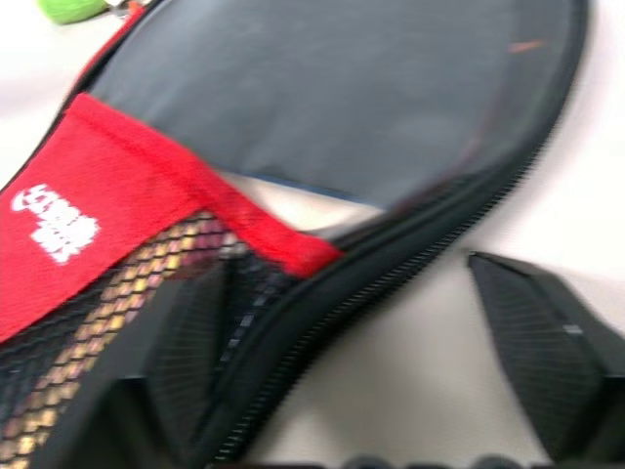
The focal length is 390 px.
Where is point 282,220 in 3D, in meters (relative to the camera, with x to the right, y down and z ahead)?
(-0.007, -0.004, 0.108)

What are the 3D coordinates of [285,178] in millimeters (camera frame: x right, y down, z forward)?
(-7, -17, 116)

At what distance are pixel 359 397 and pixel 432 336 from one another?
0.024 metres

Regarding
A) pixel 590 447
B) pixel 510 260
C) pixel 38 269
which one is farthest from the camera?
pixel 38 269

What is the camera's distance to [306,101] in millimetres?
128

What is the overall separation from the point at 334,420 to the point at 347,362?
14 millimetres

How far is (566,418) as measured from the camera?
0.067 meters

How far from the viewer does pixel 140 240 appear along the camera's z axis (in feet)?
0.370

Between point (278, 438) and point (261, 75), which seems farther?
point (261, 75)

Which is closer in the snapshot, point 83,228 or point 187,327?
point 187,327

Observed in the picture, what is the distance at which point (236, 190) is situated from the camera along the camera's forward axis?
108 mm

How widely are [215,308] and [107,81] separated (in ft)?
0.418

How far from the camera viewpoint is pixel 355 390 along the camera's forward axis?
0.319ft

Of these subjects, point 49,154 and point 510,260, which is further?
point 49,154

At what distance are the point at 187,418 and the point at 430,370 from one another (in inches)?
2.31

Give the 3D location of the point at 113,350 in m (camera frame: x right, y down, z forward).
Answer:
(-0.032, 0.019, 0.063)

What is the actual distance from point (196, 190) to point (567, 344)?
0.095m

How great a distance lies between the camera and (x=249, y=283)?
9.6 cm

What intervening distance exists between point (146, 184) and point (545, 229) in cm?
11.6

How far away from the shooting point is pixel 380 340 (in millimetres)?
101

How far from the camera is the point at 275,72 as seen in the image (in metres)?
0.137

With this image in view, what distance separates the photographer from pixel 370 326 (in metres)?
0.102

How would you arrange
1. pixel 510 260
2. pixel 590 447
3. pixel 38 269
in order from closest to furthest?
pixel 590 447 < pixel 510 260 < pixel 38 269
